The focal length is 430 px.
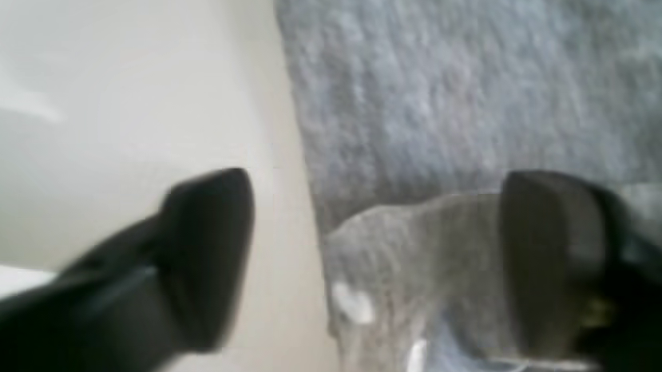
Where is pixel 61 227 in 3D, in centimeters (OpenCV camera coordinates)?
(-10.7, 1.7, 18.8)

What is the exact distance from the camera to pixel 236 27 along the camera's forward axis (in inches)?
5.65

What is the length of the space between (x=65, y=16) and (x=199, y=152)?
0.223ft

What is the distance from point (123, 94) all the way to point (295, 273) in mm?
86

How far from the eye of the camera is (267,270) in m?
0.153

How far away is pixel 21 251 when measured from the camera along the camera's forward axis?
7.85 inches

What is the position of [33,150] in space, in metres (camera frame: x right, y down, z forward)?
(-0.115, -0.013, 0.187)

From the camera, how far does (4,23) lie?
0.181 m

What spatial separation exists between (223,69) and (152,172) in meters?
0.047

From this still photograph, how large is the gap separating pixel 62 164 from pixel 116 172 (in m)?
0.027

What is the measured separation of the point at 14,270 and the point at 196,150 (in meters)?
0.114

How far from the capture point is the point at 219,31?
146 millimetres

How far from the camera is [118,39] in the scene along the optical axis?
6.36 inches

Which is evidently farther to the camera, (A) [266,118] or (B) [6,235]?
(B) [6,235]

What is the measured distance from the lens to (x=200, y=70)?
0.151 meters

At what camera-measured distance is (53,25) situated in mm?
172

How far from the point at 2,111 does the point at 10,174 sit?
0.025 m

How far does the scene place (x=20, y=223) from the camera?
0.197m

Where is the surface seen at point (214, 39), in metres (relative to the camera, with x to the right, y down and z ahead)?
(-0.036, -0.045, 0.147)
